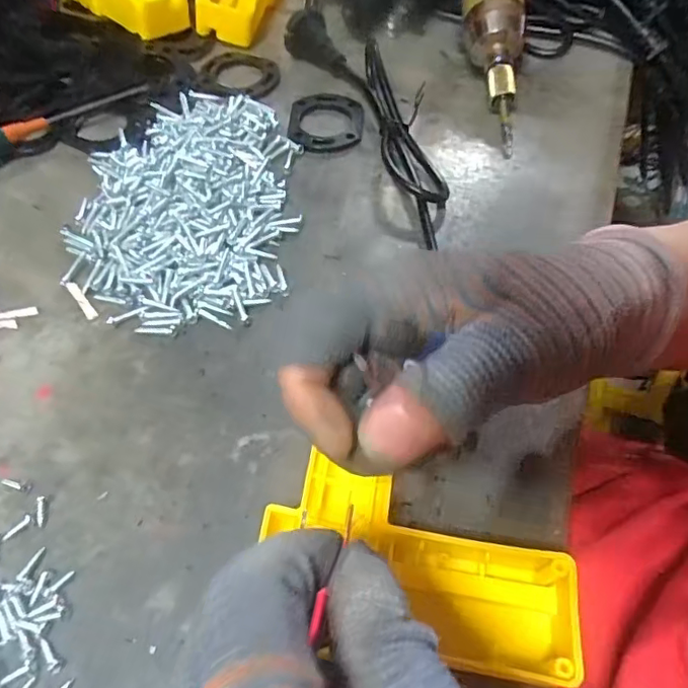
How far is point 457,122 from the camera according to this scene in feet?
1.288

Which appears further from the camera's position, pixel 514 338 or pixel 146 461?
pixel 146 461

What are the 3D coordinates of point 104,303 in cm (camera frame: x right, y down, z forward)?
(-12.9, -2.2, 30.2)

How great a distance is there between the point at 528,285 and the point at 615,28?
1.210 feet

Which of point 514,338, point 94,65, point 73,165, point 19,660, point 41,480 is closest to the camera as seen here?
point 514,338

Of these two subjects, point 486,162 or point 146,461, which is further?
point 486,162

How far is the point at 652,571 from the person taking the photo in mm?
308

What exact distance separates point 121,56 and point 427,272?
0.347 meters

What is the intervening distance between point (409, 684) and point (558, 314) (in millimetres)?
108

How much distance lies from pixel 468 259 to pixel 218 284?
163mm

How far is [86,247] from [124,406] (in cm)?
11.0

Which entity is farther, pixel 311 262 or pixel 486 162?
pixel 486 162

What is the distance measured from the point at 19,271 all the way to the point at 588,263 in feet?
0.953

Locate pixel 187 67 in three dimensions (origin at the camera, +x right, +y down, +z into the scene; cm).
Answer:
(-11.4, -20.1, 41.5)

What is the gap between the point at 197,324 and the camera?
29.5 cm

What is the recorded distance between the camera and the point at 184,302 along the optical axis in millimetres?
300

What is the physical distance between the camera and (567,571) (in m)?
0.207

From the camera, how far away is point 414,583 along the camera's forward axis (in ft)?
0.726

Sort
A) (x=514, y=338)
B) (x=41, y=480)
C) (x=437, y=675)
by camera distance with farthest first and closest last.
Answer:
(x=41, y=480), (x=514, y=338), (x=437, y=675)

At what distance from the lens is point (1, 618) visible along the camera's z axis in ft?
0.699

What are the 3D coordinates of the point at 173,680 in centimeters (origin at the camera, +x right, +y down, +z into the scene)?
(-6.3, 12.5, 20.5)

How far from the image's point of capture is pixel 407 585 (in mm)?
221

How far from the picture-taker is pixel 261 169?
1.166 ft
